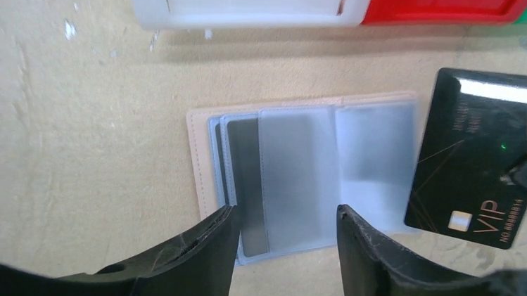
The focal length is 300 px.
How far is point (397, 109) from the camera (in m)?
0.224
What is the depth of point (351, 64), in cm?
21.0
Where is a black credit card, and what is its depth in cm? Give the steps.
Location: (496, 112)
Edge pixels: (469, 241), (508, 74)
Apparent size = sqrt((508 - 469)^2 + (241 - 74)^2) = 171 px
True size ≈ 8.3 cm
Distance from the camera = focal length * true size / apparent size = 300 * 8.3 / 171 = 14.6 cm
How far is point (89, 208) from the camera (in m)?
0.170
